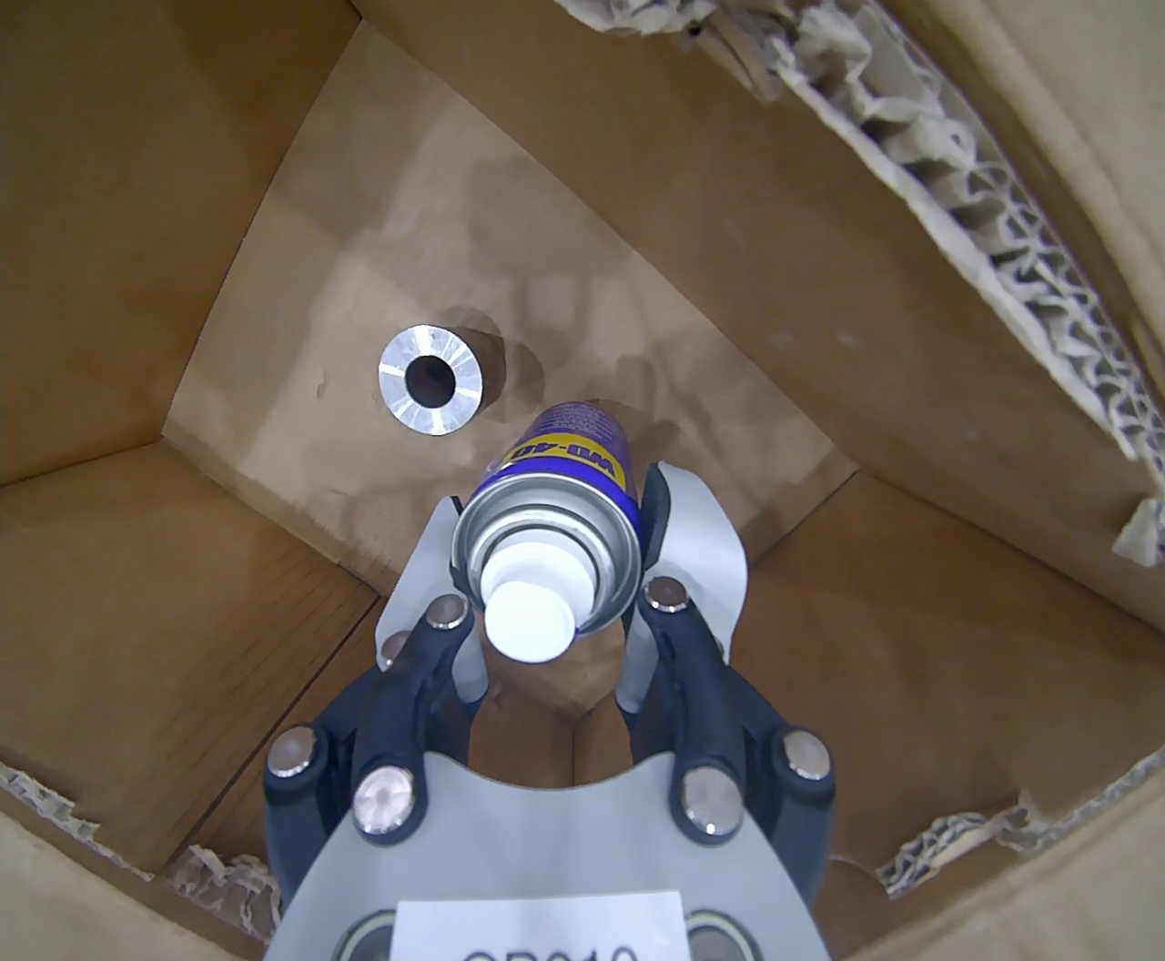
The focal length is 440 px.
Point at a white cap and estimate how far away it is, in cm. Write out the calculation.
Position in the image: (540, 579)
Endpoints: (529, 662), (545, 529)
Apparent size = sqrt((545 - 529)^2 + (662 - 529)^2) = 134 px
Actual size ≈ 2.5 cm
Distance from the camera = focal length * actual size / apparent size = 440 * 2.5 / 134 = 8.2 cm
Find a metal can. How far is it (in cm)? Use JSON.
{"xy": [548, 531], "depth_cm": 9.1}
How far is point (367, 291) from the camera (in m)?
0.195
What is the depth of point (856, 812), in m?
0.124
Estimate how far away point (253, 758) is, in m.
0.152
